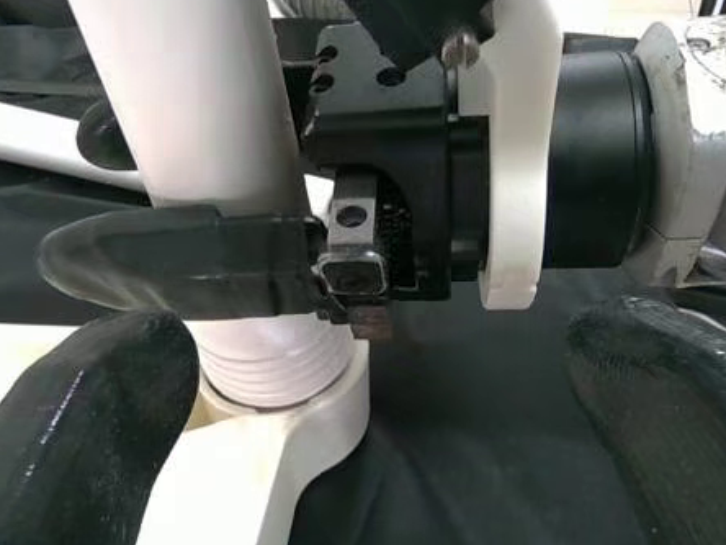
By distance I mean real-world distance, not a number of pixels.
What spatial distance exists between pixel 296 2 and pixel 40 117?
0.675ft

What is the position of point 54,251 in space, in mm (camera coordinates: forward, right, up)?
(145, -69, 5)

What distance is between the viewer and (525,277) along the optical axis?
13.4 cm

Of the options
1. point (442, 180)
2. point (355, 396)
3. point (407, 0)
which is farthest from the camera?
point (355, 396)

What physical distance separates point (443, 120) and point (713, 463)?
0.253 ft

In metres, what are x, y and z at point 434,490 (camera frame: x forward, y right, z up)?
(0.200, 0.021, -0.065)

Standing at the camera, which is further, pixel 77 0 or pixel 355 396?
pixel 355 396

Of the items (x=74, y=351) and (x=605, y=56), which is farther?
(x=605, y=56)

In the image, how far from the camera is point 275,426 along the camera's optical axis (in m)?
0.19

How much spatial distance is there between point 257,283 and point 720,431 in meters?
0.09

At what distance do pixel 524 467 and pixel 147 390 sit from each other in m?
0.15

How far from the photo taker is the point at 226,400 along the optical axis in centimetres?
20.0

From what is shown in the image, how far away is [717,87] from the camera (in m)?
0.12

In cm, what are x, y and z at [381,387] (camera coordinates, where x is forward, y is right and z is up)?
(23.4, 0.7, -4.0)

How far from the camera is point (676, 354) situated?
0.251 feet

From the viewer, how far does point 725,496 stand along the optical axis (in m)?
0.07

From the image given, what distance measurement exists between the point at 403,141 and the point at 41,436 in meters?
0.09

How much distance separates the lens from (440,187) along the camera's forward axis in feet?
0.43

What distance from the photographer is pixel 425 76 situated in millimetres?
132

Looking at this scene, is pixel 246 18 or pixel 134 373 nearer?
pixel 134 373

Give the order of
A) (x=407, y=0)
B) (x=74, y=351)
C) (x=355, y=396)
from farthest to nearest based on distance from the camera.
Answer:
(x=355, y=396)
(x=407, y=0)
(x=74, y=351)

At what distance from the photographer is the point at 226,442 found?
19.3cm

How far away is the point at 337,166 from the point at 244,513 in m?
0.10
